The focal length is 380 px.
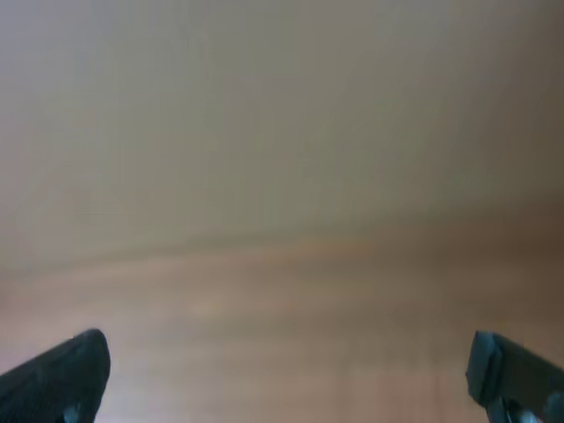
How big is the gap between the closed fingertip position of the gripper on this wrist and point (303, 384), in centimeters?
42.2

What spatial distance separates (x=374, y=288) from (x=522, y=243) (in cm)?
25.6

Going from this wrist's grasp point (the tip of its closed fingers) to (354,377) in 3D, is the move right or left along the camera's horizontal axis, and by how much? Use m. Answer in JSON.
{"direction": "right", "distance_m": 0.087}

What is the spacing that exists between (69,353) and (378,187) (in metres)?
0.63

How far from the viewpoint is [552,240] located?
0.59m

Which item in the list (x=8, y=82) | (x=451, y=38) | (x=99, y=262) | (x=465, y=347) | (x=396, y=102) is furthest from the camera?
(x=99, y=262)

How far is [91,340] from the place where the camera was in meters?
0.09

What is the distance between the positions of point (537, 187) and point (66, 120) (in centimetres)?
81.3

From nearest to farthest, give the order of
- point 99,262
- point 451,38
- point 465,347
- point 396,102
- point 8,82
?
point 465,347, point 451,38, point 396,102, point 8,82, point 99,262

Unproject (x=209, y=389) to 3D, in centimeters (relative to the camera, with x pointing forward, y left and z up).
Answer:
(50.0, 9.4, -23.3)

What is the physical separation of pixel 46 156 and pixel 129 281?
27.5 cm

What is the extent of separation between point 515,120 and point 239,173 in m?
0.46

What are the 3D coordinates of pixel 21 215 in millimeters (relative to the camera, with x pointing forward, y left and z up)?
(771, 517, -8)

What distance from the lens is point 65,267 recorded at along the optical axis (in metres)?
0.83

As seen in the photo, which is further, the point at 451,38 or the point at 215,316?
the point at 215,316

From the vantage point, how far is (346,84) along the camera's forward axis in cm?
58.1

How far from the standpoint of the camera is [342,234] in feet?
2.36

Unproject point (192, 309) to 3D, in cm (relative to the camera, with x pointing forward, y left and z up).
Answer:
(64.9, 15.1, -16.6)

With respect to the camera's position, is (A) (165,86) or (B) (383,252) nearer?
(A) (165,86)

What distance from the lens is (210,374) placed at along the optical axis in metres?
0.52

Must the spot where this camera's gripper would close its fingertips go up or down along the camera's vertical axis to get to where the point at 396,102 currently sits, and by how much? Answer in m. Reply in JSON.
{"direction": "up", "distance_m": 0.204}

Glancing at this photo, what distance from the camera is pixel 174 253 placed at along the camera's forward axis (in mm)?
783

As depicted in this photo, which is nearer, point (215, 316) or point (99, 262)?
point (215, 316)

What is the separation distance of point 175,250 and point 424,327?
1.625 feet

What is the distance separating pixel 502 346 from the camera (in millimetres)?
83

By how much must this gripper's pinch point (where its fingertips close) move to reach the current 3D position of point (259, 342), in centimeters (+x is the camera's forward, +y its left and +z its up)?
(45.6, 3.5, -15.4)

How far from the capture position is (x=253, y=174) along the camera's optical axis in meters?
0.68
